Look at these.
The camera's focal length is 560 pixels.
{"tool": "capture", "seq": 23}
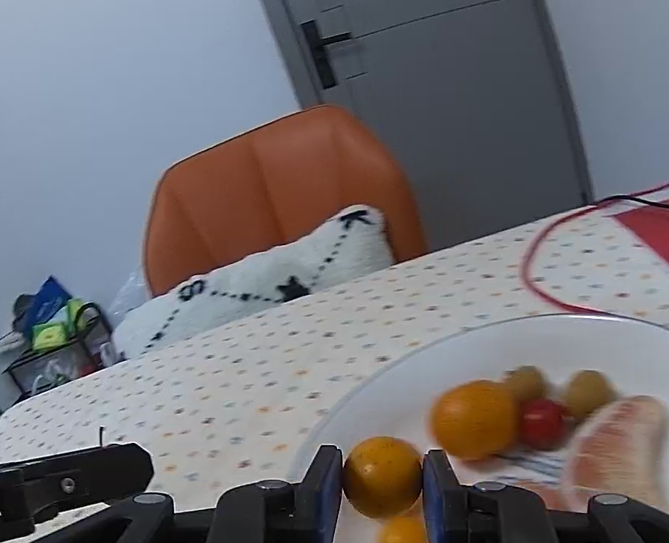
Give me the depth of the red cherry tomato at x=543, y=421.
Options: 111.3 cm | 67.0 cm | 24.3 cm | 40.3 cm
24.3 cm
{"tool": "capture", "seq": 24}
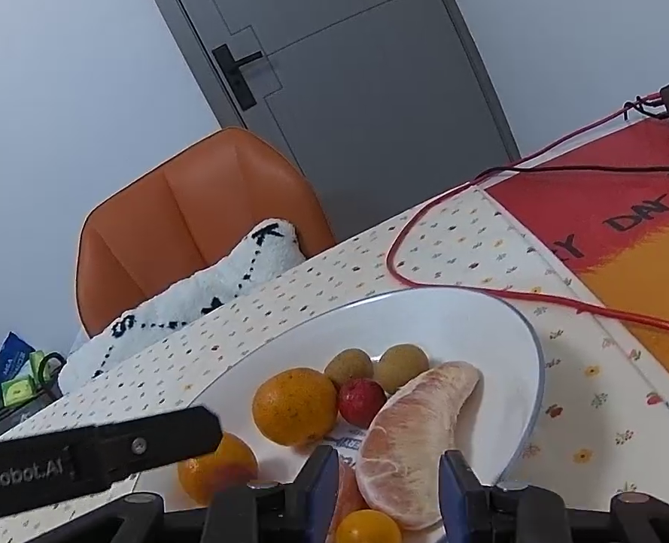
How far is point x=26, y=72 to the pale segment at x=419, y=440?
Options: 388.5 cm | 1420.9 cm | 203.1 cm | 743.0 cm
203.1 cm
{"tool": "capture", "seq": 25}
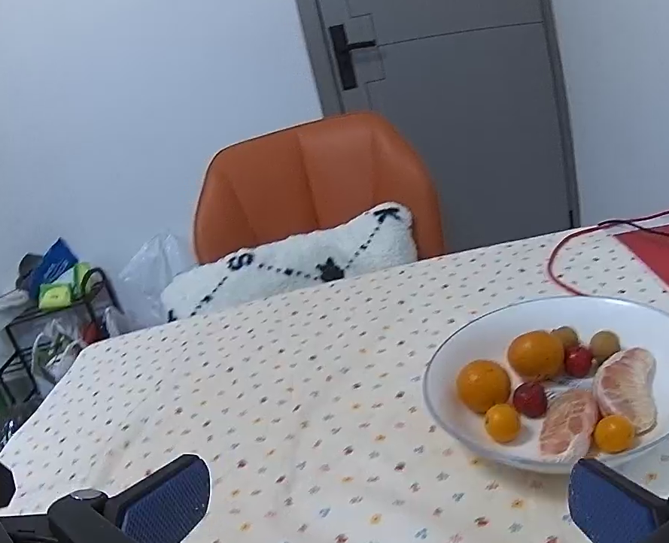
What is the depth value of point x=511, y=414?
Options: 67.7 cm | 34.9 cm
34.9 cm
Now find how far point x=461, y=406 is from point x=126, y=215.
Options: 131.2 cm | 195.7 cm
195.7 cm
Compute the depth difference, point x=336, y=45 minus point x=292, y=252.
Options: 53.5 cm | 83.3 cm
83.3 cm
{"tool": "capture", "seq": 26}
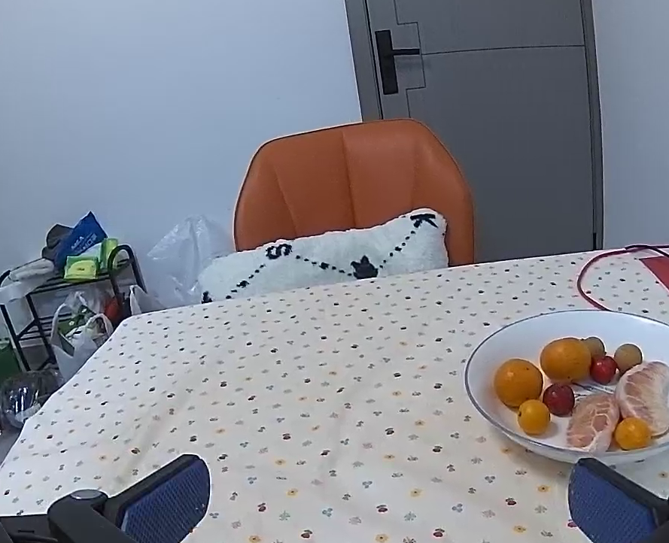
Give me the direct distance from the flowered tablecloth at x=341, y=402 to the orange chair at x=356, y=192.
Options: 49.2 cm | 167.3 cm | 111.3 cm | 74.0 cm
74.0 cm
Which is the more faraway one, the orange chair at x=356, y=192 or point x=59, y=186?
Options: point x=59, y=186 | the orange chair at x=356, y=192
point x=59, y=186
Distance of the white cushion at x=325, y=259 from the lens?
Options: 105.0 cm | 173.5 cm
105.0 cm
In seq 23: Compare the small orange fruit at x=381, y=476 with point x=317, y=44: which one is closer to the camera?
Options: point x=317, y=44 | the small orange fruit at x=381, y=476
the small orange fruit at x=381, y=476
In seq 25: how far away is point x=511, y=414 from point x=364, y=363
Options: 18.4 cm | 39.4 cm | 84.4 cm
18.4 cm
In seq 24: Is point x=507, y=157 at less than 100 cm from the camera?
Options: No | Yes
No
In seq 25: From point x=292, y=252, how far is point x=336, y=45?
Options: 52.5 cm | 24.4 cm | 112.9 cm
112.9 cm
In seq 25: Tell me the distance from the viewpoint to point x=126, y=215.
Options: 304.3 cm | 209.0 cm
209.0 cm
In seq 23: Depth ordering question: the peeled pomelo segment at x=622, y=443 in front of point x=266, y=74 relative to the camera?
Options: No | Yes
Yes
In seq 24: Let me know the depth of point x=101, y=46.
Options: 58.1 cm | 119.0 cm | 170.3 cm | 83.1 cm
170.3 cm
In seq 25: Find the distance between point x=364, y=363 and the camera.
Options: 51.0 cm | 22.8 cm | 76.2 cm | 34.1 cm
51.0 cm
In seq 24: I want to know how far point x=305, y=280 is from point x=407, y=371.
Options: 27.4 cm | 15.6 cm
27.4 cm
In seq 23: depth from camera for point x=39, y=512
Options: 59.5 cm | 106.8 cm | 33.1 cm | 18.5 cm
18.5 cm
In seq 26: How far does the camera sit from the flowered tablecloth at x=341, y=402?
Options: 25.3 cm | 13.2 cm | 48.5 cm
48.5 cm
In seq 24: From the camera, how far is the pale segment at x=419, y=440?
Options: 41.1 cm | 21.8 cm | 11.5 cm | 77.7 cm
21.8 cm
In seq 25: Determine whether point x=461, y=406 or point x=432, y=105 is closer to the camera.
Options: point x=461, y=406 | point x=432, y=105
point x=461, y=406
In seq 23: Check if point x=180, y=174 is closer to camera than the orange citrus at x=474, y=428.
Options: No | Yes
No
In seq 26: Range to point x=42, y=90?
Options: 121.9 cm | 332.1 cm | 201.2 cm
201.2 cm
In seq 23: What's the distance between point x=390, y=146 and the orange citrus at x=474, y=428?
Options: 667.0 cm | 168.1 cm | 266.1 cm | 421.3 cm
168.1 cm
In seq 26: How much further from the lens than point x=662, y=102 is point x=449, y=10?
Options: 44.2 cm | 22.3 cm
44.2 cm
